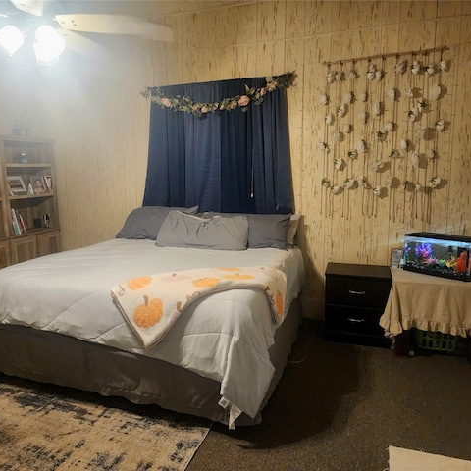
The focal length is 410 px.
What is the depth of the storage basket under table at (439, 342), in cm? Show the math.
Edge pixels: (413, 338), (458, 344)
Actual size ≈ 31.1 cm
Apparent size = √((458 - 413)² + (344 - 338)²) = 45 px
Distance = focal length · actual size / apparent size = 410 · 31.1 / 45 = 283.4 cm
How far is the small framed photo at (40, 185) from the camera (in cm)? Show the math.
Edge pixels: (39, 175), (39, 193)
Actual size ≈ 20.0 cm
Apparent size = 193 - 175 = 18 px
Distance = focal length · actual size / apparent size = 410 · 20.0 / 18 = 455.6 cm
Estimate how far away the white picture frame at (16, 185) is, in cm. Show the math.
Edge pixels: (7, 185), (26, 185)
Actual size ≈ 18.6 cm
Apparent size = 26 - 7 = 19 px
Distance = focal length · actual size / apparent size = 410 · 18.6 / 19 = 401.4 cm
